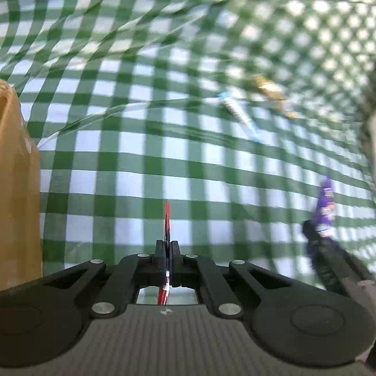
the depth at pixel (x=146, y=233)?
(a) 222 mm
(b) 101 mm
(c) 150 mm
a

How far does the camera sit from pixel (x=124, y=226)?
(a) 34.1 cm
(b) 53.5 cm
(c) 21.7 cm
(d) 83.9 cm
c

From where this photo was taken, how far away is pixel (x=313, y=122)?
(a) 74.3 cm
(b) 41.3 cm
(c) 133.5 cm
b

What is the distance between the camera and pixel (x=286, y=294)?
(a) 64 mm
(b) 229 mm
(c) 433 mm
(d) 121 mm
a

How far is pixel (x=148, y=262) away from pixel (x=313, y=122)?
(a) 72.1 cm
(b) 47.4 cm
b

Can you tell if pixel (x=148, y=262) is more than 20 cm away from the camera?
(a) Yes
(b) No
b

